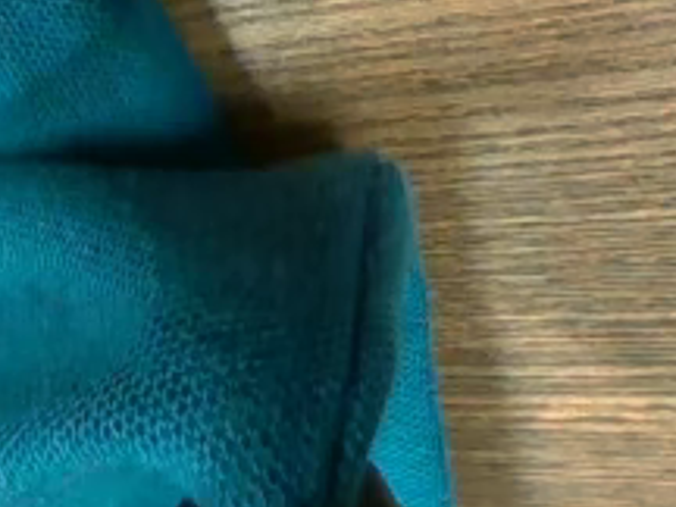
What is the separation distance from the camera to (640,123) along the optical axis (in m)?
0.124

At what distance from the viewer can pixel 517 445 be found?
0.495 feet

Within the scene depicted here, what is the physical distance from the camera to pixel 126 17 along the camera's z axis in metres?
0.127

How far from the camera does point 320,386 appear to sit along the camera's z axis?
0.091 metres

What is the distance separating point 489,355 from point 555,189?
27 millimetres

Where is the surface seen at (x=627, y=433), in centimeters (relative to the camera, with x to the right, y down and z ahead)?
(4.0, 2.4, 14.6)

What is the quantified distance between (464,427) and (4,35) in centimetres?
8.4

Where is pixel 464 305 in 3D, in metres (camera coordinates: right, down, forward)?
(0.017, 0.007, 0.142)

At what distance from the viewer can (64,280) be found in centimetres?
12.3

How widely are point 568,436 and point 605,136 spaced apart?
0.046m

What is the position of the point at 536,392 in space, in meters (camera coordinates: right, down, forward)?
(0.028, 0.019, 0.146)

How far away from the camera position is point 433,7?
0.122 metres

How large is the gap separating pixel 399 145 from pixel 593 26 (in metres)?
0.029

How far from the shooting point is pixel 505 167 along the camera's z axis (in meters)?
0.131

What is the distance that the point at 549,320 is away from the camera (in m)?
0.140

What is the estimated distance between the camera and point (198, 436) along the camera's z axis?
0.286 ft
